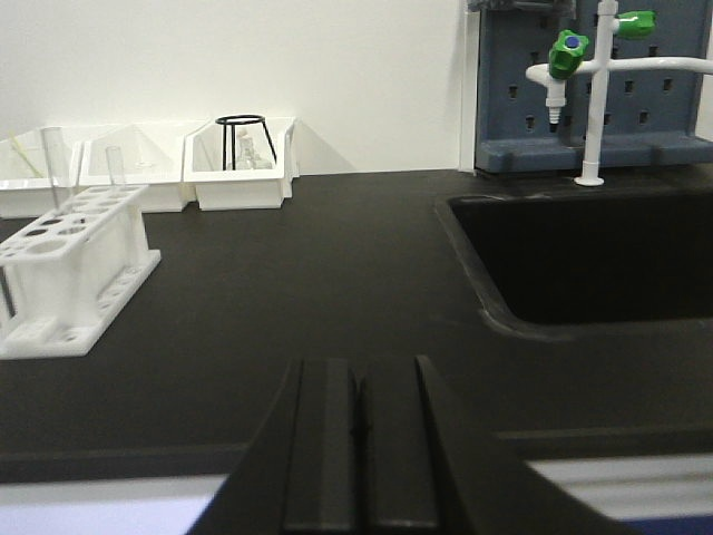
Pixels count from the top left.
Is the surface at (508, 230) or is the surface at (89, 293) the farther one from the camera?
The surface at (508, 230).

Farther one, the surface at (676, 517) or the surface at (353, 408)?
The surface at (676, 517).

What's the camera depth reading for the surface at (574, 402)? Round it.
Approx. 40 cm.

Determine the additional camera distance of the surface at (482, 271) over the surface at (378, 515). Round it.
Approx. 55 cm.

How far is the surface at (574, 402) located from the surface at (482, 271)? Round it.
Approx. 23 cm.

Give an estimate of the distance between the surface at (508, 230) and the surface at (353, 408). Round it.
Approx. 83 cm.

I need the actual distance from the surface at (378, 515) to the surface at (676, 517), not the on-screen one. Round it.
Approx. 45 cm.

